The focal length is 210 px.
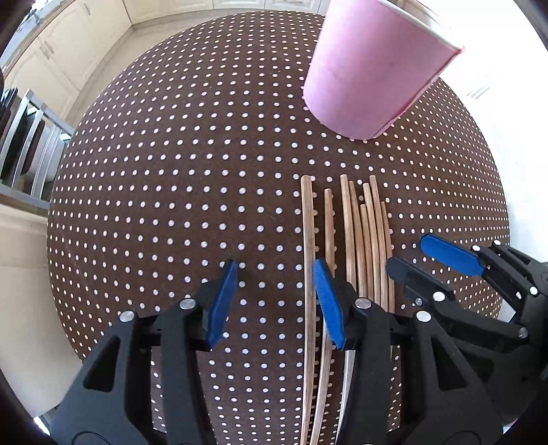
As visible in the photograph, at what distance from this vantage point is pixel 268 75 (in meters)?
0.173

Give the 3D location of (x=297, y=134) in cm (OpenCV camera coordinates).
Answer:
(1.7, -6.4, 16.4)

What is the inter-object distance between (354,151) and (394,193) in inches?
2.00

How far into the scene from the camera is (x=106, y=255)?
131 mm

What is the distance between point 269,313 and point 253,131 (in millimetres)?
138

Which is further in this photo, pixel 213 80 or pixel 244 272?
pixel 213 80

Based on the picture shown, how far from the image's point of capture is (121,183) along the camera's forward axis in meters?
0.144

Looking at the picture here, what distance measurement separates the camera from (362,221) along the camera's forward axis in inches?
6.00

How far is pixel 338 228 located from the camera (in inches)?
5.99

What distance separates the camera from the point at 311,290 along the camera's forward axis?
0.138 metres

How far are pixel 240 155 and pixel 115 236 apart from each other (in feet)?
0.405

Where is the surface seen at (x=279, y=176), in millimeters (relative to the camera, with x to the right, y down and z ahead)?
(3, -27, 158)

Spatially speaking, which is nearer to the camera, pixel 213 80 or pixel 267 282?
pixel 267 282

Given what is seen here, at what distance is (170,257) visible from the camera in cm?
14.0

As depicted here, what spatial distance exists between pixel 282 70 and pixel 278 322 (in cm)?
22.1

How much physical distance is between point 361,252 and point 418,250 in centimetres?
6.5

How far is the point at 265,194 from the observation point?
6.07 inches

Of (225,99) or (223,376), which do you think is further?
(225,99)

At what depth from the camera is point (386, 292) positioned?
140 millimetres

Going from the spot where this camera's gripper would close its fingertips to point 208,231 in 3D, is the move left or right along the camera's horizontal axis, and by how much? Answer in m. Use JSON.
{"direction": "left", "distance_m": 0.048}

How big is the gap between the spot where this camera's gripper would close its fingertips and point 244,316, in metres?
0.045

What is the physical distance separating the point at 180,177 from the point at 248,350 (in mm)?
139

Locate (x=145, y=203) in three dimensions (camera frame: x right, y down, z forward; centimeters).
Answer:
(-10.3, -0.7, 14.4)

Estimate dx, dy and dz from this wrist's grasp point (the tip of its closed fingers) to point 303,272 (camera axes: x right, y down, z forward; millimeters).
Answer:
(20, 8, 14)

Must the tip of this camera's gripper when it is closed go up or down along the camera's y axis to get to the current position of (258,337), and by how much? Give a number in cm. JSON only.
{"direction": "down", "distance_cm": 5.4}
